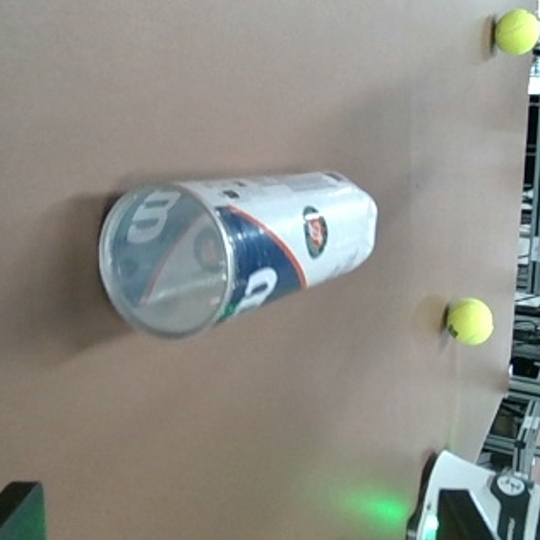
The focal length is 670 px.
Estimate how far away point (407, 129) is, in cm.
72.4
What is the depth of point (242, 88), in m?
0.42
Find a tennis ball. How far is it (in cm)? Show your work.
Position in the image: (520, 28)
Opposite edges: (516, 9), (516, 54)
Size in pixels = 54 − 9 = 45 px
True size ≈ 6.6 cm
Distance = focal length × true size / size in pixels = 670 × 6.6 / 45 = 98.3 cm
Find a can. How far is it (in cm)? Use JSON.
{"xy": [196, 254], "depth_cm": 31.0}
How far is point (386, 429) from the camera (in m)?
0.78
